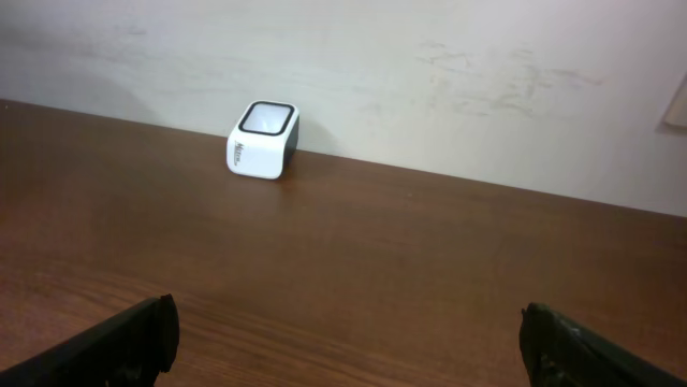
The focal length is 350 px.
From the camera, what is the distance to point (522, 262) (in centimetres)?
42.1

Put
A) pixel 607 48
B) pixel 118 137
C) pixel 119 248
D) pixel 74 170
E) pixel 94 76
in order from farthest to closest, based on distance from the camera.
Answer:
pixel 94 76 → pixel 118 137 → pixel 74 170 → pixel 607 48 → pixel 119 248

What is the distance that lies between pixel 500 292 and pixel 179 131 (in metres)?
0.632

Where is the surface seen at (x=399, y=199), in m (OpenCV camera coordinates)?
(0.091, 0.011, 0.532)

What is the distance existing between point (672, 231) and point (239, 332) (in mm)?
635

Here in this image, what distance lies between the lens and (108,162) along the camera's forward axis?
21.62 inches

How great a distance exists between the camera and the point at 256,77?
0.623 m

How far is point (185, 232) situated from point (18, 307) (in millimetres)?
156

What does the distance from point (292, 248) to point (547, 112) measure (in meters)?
0.441

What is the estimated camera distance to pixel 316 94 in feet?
2.004

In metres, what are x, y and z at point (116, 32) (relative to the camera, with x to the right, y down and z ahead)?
(-0.420, -0.298, 0.647)

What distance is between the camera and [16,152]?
55.3 cm

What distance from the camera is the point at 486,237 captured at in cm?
46.1

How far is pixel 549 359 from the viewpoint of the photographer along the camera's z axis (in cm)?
8.1

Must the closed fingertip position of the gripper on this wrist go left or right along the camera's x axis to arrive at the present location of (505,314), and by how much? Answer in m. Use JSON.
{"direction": "right", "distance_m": 0.163}

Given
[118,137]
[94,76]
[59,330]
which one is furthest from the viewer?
[94,76]

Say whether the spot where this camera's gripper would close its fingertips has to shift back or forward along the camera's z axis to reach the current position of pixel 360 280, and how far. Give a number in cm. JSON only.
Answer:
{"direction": "forward", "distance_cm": 27.2}

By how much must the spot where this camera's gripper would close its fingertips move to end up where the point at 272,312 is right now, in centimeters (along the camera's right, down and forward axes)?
(-6.2, 7.5, 22.3)

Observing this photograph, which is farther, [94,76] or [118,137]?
[94,76]

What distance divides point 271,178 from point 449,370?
14.63 inches

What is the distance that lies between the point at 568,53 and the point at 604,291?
32.8cm

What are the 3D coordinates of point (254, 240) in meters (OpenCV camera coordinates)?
(-0.101, 0.057, 0.411)

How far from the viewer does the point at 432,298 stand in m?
0.353

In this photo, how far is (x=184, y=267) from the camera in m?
0.359

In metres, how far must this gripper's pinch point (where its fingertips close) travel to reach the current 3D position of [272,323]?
0.235

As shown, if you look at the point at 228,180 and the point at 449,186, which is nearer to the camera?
the point at 228,180

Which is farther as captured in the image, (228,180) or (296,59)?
(296,59)
